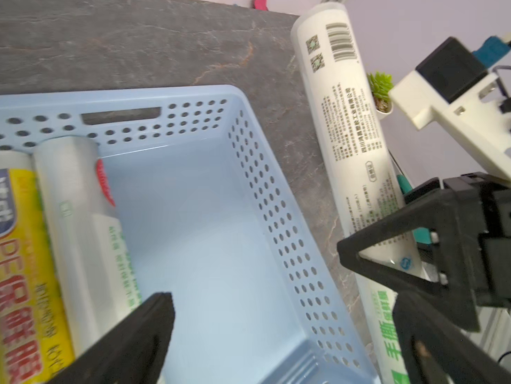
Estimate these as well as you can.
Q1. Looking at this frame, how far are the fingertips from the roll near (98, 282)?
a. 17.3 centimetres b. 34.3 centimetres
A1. a

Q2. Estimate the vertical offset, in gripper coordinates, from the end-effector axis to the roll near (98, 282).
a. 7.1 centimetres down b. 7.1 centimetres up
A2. a

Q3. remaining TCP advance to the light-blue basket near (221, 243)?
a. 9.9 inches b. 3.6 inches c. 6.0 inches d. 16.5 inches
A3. c

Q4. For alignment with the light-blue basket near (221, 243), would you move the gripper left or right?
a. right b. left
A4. b

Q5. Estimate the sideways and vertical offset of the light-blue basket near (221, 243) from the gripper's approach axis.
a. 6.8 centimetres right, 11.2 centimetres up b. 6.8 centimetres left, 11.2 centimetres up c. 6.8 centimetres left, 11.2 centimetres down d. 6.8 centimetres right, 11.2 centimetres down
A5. c

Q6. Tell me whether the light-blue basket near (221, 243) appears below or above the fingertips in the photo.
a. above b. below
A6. a

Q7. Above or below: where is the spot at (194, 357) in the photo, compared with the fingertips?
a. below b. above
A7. a

